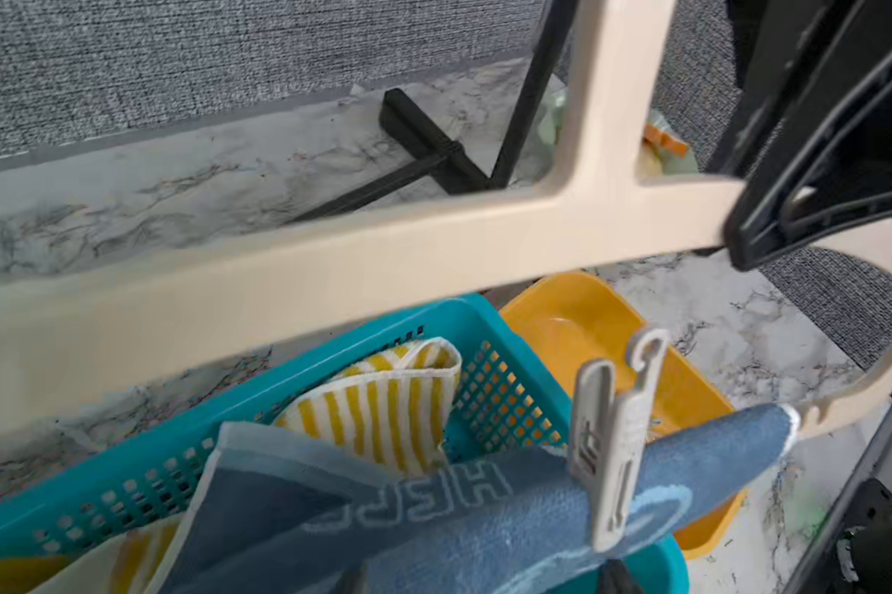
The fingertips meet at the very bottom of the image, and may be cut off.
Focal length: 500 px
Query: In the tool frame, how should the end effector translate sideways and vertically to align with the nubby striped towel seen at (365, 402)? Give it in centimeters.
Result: Left: 7.5 cm and down: 12.1 cm
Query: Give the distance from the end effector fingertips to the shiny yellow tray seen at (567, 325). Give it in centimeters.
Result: Approximately 44.2 cm
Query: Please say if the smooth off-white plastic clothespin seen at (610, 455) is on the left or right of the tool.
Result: Right
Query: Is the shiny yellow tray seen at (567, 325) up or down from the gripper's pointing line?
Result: Down
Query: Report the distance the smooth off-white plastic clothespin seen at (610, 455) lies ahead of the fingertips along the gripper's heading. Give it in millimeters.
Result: Approximately 40 mm
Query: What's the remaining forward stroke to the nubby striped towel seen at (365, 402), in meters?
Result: Approximately 0.208 m
